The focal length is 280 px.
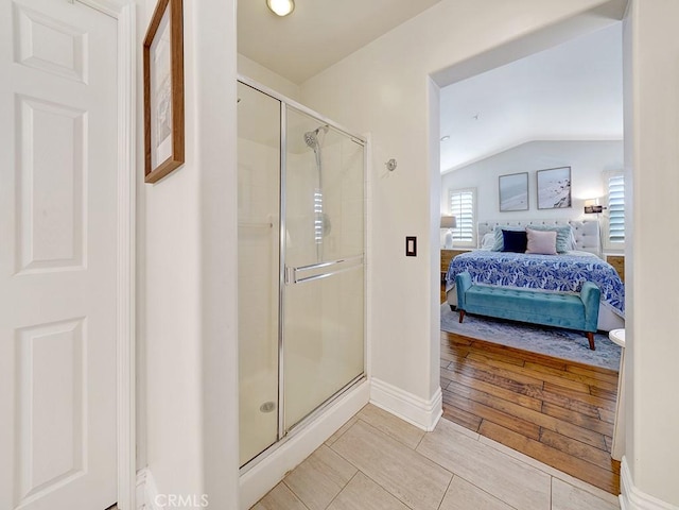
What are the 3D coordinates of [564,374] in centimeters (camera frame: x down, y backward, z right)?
(95, -219, 179)

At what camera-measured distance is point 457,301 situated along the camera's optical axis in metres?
3.57

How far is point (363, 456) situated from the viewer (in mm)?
1405

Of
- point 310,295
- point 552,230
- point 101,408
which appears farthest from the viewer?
point 552,230

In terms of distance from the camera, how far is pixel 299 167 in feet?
5.32

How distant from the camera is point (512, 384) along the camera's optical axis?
2.08 metres

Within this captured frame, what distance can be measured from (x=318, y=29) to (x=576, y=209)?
213 inches

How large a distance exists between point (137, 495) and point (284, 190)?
147 cm

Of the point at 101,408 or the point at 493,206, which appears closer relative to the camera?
the point at 101,408

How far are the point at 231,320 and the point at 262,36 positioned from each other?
188cm

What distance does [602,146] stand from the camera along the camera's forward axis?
4723mm

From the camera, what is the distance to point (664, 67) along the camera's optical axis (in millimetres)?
975

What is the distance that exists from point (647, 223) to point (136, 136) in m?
1.99

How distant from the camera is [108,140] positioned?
1095 mm

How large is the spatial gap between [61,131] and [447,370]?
269 cm

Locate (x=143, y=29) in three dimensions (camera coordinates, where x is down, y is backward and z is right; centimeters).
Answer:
(-93, -115, -81)

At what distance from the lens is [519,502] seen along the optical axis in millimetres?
1157

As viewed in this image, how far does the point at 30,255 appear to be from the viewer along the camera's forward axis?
0.95 meters

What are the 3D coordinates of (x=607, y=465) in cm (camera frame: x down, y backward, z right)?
(101, -133, 129)

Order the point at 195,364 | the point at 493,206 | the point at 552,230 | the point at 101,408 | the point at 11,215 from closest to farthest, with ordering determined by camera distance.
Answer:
the point at 195,364 → the point at 11,215 → the point at 101,408 → the point at 552,230 → the point at 493,206

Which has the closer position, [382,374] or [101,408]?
[101,408]

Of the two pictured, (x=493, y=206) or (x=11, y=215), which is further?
(x=493, y=206)

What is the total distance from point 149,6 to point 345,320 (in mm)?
1831
